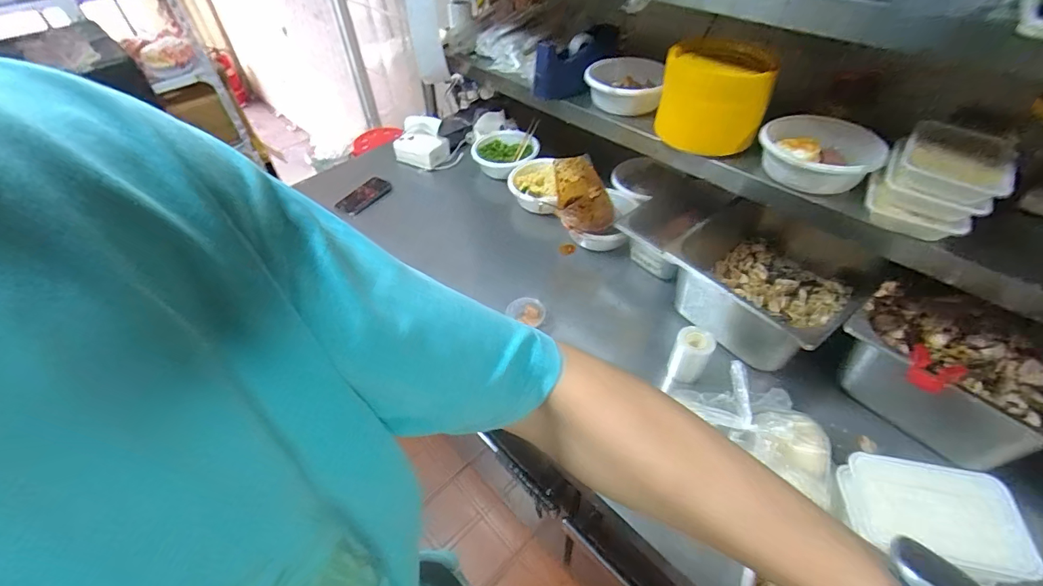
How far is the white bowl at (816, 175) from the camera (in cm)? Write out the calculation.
Opposite edges: (760, 155), (889, 155)
Real span ~ 20.0 cm
Span in the image = 889 - 760 = 129 px
Focal length ~ 450 px
Depth = focal length * real span / span in the image = 450 * 20.0 / 129 = 69.8 cm
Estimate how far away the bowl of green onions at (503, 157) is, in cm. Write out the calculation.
Opposite edges: (486, 175), (535, 137)
Real span ~ 16.5 cm
Span in the image = sqrt((535 - 486)**2 + (175 - 137)**2) = 62 px
Depth = focal length * real span / span in the image = 450 * 16.5 / 62 = 119.8 cm
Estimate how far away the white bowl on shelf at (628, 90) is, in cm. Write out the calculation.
Opposite edges: (583, 79), (662, 79)
Real span ~ 15.8 cm
Span in the image = 662 - 583 = 79 px
Depth = focal length * real span / span in the image = 450 * 15.8 / 79 = 90.0 cm
